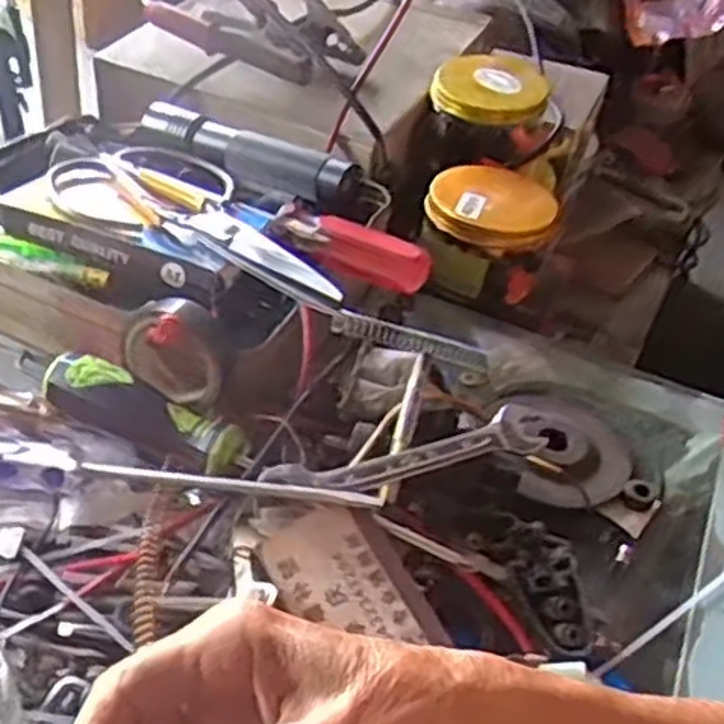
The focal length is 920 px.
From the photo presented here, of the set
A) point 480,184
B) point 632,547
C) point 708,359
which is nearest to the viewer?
point 632,547

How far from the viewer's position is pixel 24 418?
46.0 centimetres

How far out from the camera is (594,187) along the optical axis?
0.967 m

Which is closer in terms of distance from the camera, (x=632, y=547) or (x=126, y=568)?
(x=126, y=568)

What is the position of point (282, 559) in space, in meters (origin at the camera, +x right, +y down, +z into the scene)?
(-0.035, 0.086, 0.400)

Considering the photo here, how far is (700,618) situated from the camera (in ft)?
1.530

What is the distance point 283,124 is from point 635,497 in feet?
1.131

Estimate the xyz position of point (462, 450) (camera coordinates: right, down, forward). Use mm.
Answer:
(49, 43, 455)

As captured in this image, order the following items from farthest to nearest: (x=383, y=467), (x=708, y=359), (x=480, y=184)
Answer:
(x=708, y=359) > (x=480, y=184) > (x=383, y=467)

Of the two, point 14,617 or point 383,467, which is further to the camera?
point 383,467

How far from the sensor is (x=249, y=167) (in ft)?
1.837

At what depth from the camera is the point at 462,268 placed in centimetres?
60.7

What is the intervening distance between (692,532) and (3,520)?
35.4 cm

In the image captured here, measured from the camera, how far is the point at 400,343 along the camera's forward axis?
0.523 metres

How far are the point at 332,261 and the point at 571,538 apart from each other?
19.6cm

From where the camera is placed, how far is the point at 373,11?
2.655 ft

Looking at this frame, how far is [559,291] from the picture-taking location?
807 mm

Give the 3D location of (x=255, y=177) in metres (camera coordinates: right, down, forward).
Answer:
(-0.066, -0.113, 0.559)

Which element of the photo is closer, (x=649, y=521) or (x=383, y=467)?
(x=383, y=467)

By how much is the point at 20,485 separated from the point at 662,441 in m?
0.359

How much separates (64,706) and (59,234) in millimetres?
252

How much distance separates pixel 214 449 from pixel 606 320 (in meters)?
0.489

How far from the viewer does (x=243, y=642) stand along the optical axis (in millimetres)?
279
